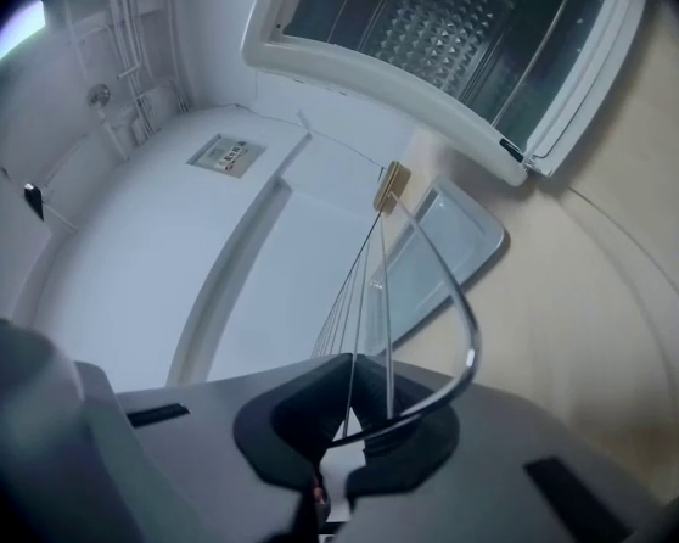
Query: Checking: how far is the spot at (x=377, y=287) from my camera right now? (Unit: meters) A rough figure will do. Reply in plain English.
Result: From where the picture was taken, the spot at (x=377, y=287) is about 0.44 metres away.
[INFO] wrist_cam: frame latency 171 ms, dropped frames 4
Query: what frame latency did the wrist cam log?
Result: 171 ms
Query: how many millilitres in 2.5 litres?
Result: 2500 ml
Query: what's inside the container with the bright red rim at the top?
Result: The rim is white, not red; a textured panel is visible inside
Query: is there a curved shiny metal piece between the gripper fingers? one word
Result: Yes
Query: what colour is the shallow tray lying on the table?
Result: Light grey
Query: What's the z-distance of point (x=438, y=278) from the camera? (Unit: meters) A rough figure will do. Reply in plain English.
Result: Point (x=438, y=278) appears at a camera distance of 0.23 metres.
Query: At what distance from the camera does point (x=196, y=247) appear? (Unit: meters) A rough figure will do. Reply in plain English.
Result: The camera sees point (x=196, y=247) at a depth of 0.97 metres.
